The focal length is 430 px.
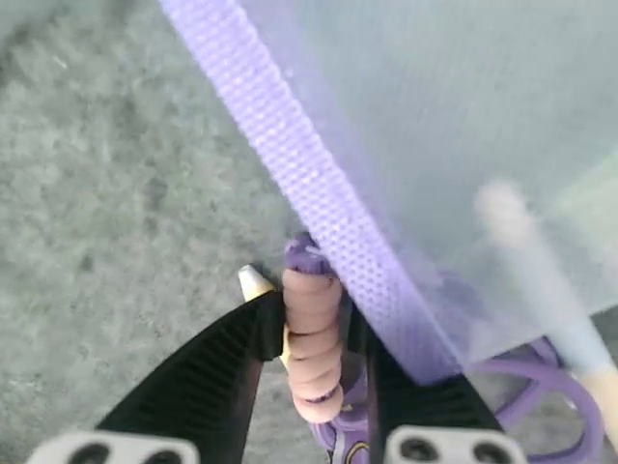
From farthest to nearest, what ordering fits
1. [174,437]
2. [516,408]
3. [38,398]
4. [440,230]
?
[38,398] > [516,408] > [440,230] > [174,437]

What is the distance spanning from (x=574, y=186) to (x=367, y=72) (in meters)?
0.055

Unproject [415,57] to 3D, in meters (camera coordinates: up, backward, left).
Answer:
(0.037, -0.092, -0.021)

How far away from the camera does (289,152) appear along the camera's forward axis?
89 millimetres

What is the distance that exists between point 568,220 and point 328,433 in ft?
0.328

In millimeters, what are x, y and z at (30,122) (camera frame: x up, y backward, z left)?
(27, -108, 72)

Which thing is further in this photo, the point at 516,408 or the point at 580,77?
the point at 516,408

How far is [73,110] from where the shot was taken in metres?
0.106

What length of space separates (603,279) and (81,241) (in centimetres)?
14.1

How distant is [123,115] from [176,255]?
4.0cm

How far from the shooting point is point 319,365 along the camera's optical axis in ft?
0.392

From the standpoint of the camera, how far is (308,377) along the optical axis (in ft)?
0.392

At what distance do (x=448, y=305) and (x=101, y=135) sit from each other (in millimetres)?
101

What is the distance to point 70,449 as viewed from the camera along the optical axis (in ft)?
0.220

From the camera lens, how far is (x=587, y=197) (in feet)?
0.336

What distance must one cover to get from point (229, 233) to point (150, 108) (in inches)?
1.43

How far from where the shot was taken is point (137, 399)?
0.081m

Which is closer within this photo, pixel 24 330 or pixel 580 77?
pixel 580 77

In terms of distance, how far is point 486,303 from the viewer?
4.71 inches

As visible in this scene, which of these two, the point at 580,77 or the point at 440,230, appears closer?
the point at 580,77

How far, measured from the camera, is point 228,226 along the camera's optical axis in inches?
4.60

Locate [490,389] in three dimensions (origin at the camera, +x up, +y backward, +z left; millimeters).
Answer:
(-49, -136, -54)

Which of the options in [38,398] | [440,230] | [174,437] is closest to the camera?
[174,437]
